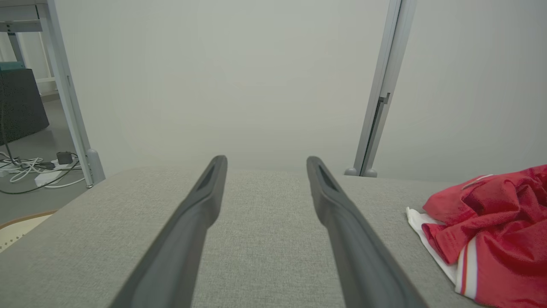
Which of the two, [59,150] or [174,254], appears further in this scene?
[59,150]

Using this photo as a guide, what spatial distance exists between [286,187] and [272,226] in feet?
0.346

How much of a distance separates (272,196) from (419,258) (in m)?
0.212

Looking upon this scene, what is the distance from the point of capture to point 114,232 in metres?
0.267

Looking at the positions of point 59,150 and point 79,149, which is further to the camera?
point 59,150

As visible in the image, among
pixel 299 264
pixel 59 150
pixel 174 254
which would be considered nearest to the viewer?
pixel 174 254

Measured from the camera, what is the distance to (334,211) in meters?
0.073

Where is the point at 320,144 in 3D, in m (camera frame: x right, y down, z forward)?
(0.159, -0.015, 0.699)

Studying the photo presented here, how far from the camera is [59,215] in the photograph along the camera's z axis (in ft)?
0.990

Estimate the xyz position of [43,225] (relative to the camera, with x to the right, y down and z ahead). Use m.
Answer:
(-0.335, 0.111, 0.284)

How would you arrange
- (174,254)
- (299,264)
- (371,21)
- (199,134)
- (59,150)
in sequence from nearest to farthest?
(174,254), (299,264), (371,21), (199,134), (59,150)

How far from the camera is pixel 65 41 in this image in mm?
609

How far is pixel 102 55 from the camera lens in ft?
2.041

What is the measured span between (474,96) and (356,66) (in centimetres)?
38.1

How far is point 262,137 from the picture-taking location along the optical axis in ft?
2.301

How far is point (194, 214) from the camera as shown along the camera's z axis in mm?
72

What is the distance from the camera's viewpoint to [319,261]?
0.237 m

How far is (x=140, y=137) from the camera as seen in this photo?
28.59 inches

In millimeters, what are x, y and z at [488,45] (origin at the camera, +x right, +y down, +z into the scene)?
(609, -293, 552)

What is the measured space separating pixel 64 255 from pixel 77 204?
0.428ft

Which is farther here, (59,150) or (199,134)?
(59,150)

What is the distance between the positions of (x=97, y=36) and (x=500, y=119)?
1276 mm

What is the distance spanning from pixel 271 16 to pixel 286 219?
53.5 centimetres
